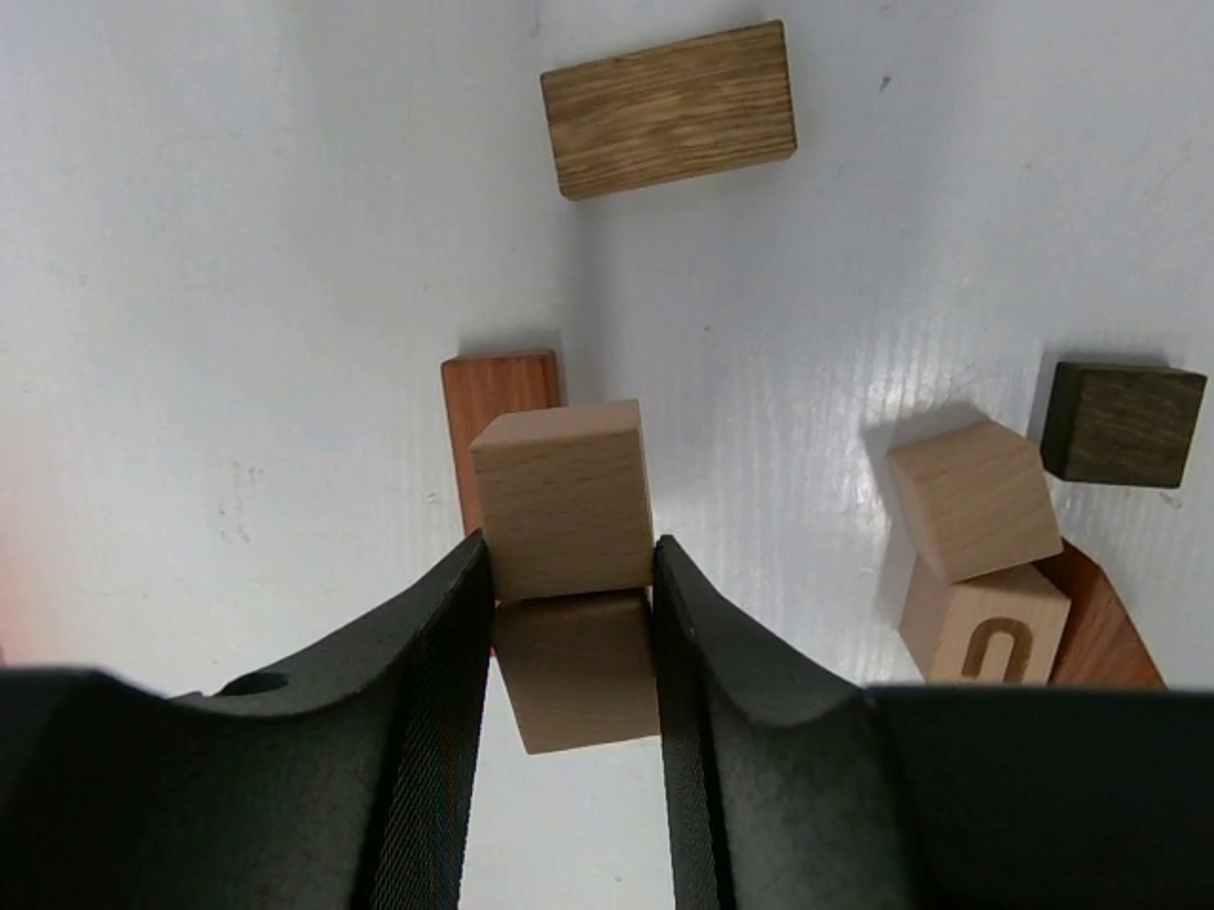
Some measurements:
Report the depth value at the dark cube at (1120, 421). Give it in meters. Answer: Approximately 0.185 meters.
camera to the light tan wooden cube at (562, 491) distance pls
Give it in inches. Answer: Approximately 5.1 inches.
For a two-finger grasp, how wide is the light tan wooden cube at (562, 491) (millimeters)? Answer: Approximately 29 millimeters.
